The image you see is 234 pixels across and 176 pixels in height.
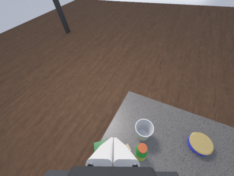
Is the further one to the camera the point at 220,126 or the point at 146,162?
the point at 220,126

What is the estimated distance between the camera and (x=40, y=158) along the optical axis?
1126mm

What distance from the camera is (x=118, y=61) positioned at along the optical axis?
1998mm

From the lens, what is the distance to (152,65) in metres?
1.860

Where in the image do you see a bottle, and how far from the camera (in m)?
(141,152), 0.370 m

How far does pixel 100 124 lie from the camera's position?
1.300 metres

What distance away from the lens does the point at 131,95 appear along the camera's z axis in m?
0.671

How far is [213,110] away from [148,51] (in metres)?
1.327

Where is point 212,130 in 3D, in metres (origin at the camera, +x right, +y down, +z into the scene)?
(0.419, 0.186, 0.513)

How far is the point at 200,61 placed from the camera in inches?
72.14

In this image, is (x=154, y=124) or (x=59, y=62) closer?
(x=154, y=124)

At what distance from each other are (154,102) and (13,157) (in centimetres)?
146.2

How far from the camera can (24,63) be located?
7.207ft

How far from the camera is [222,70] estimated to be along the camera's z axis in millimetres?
1664

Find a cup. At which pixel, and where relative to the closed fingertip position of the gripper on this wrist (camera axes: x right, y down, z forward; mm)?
(144,129), offset (128, 121, 380)

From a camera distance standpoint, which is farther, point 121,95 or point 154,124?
point 121,95

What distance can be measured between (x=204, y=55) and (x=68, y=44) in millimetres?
2596

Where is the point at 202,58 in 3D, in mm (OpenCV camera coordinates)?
(1366, -479, 1874)

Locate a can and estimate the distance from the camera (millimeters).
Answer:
[200,144], 451 millimeters

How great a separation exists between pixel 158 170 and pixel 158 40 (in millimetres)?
2375
